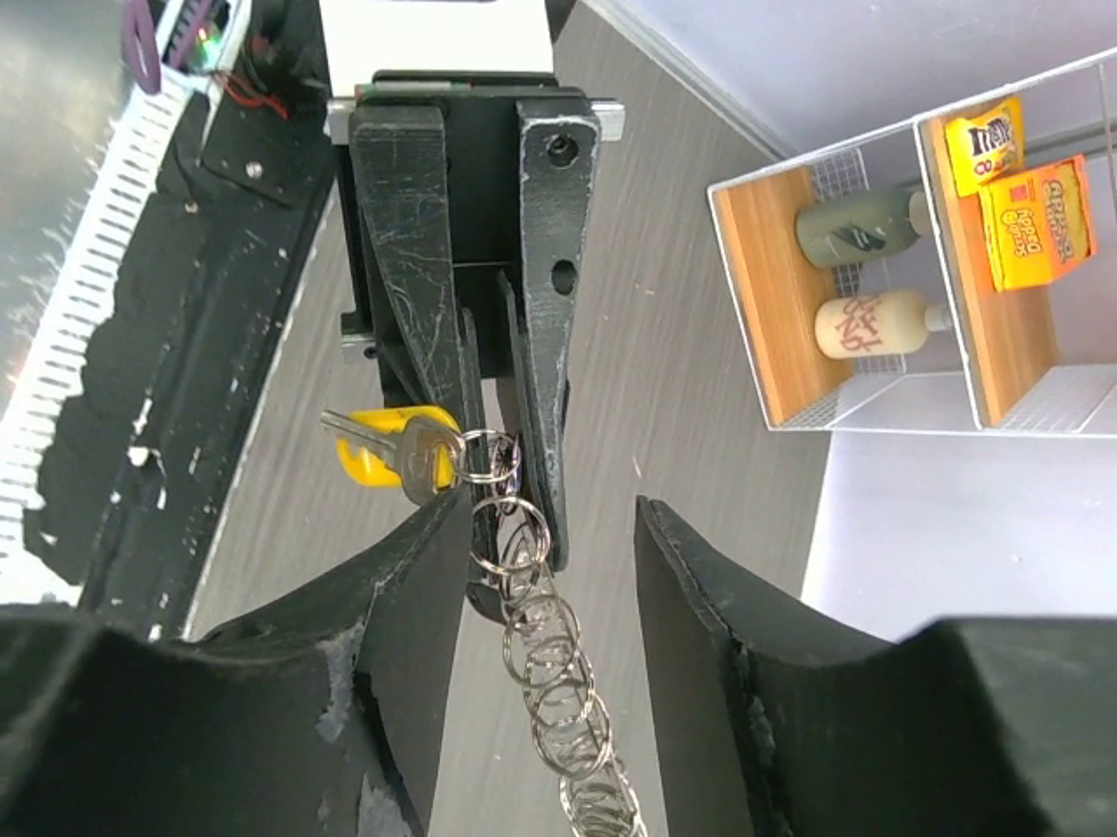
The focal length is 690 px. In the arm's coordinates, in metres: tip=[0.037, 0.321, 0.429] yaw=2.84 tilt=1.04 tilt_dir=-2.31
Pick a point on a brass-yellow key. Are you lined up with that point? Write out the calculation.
Brass-yellow key: pixel (369, 461)
Going straight down, the gripper lands at: (215, 453)
Gap right in the image ≈ -0.014 m (measured parallel to the ground, though from here the point appears right of the landing spot)
Gap up in the image ≈ 0.006 m
Image right, in the arm's axes = (cos(yaw), sin(yaw)) = (cos(2.84), sin(2.84)) = (-0.955, 0.297)
Image up, in the arm's axes = (-sin(yaw), cos(yaw)) = (-0.297, -0.955)
Move = gap right × image right + gap up × image up = -0.014 × (-0.955, 0.297) + 0.006 × (-0.297, -0.955) = (0.012, -0.010) m
Goal = tip + move = (0.037, 0.321) + (0.012, -0.010) = (0.049, 0.311) m
Distance to move = √(0.012² + (-0.010)²) = 0.016 m
Lined up (within 0.02 m)? 0.016 < 0.02, so yes
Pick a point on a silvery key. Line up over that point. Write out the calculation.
Silvery key: pixel (424, 459)
Going straight down, the gripper lands at: (215, 453)
Gap right in the image ≈ -0.007 m (measured parallel to the ground, though from here the point appears right of the landing spot)
Gap up in the image ≈ 0.007 m
Image right, in the arm's axes = (cos(yaw), sin(yaw)) = (cos(2.84), sin(2.84)) = (-0.955, 0.297)
Image up, in the arm's axes = (-sin(yaw), cos(yaw)) = (-0.297, -0.955)
Move = gap right × image right + gap up × image up = -0.007 × (-0.955, 0.297) + 0.007 × (-0.297, -0.955) = (0.005, -0.009) m
Goal = tip + move = (0.037, 0.321) + (0.005, -0.009) = (0.042, 0.312) m
Distance to move = √(0.005² + (-0.009)²) = 0.010 m
Lined up before the move (within 0.02 m)? 0.010 < 0.02, so yes
